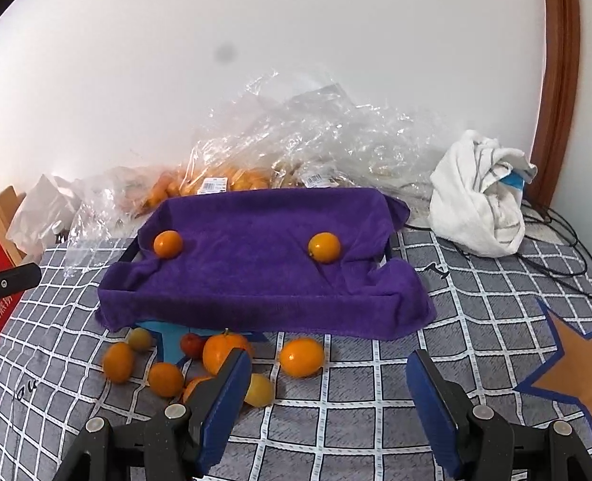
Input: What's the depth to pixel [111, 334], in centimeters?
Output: 27.6 centimeters
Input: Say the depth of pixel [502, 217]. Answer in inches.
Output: 11.7 inches
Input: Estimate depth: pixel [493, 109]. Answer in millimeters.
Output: 434 millimeters
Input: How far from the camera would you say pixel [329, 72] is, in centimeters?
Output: 45.7 centimeters
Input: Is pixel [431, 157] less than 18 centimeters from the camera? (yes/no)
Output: no
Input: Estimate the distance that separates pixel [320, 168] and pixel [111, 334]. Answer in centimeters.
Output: 37.0 centimeters
